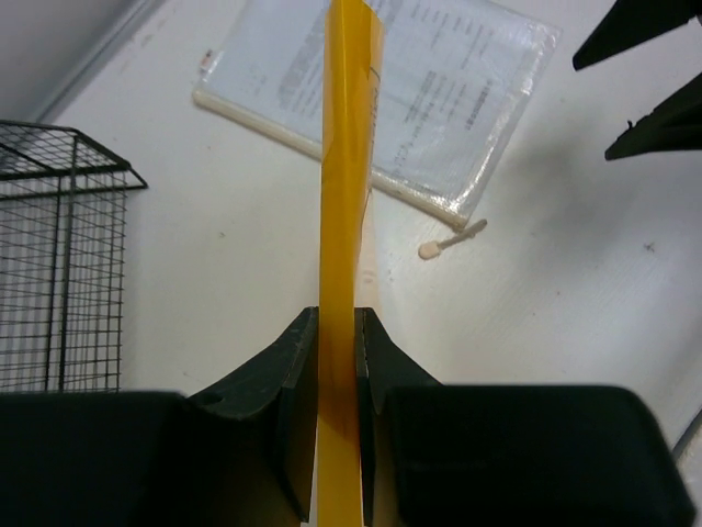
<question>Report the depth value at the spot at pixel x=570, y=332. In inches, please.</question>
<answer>Maybe 15.8 inches.</answer>
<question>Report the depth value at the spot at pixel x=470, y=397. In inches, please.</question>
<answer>Maybe 1.3 inches.</answer>
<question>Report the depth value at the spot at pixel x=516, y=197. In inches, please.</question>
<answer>Maybe 16.8 inches.</answer>
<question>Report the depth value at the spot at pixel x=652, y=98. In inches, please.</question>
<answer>Maybe 16.9 inches.</answer>
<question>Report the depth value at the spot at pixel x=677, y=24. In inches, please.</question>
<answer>Maybe 11.8 inches.</answer>
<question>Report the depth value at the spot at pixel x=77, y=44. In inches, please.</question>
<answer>Maybe 20.2 inches.</answer>
